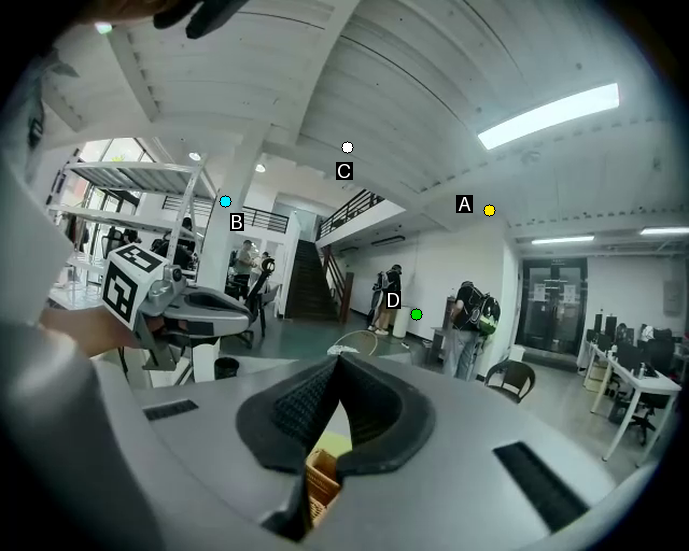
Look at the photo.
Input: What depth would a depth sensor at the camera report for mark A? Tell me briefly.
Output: 2.15 meters or so.
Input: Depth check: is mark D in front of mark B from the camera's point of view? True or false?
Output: false
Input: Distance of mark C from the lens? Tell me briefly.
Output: I'd estimate 1.74 meters.
